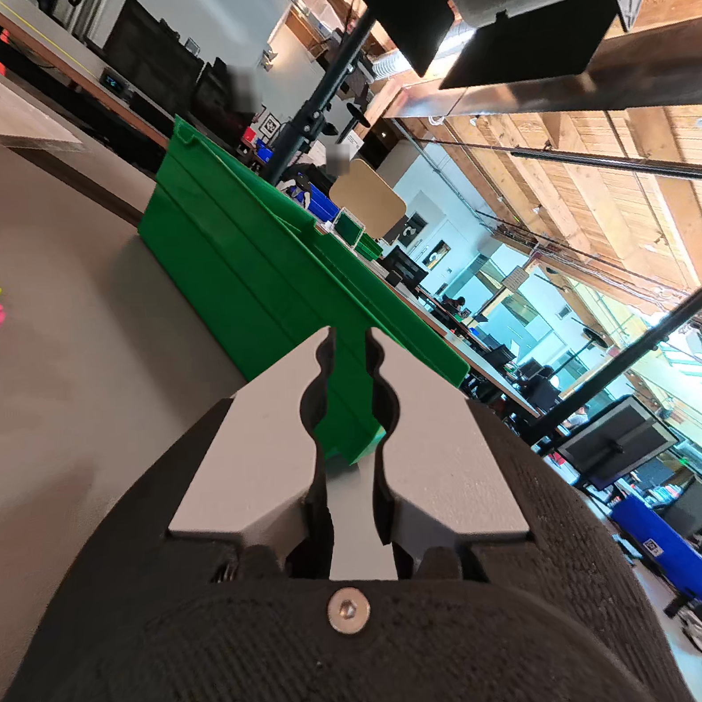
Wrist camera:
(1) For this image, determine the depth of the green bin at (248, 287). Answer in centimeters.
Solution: 25
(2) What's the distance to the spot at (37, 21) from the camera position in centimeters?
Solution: 135
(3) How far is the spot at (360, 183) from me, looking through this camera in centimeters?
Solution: 169
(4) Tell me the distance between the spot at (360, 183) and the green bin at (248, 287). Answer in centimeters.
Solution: 161
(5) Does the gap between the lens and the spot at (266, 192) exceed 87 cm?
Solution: No.
